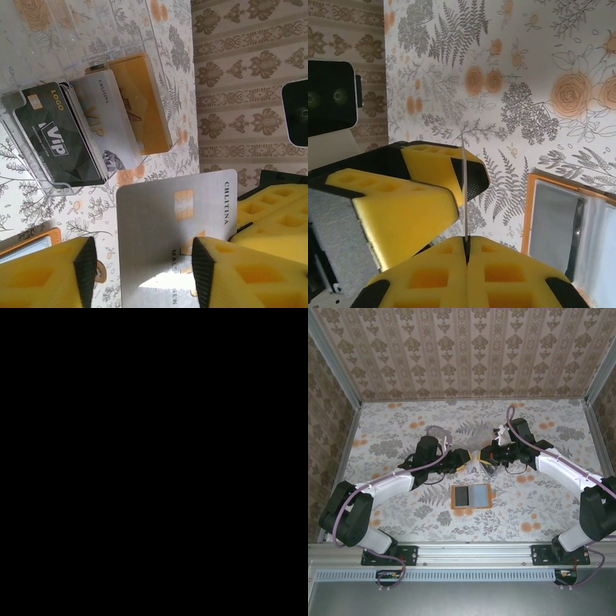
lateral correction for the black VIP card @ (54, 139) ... left
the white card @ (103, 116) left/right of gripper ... left
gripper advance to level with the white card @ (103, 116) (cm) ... 12.7
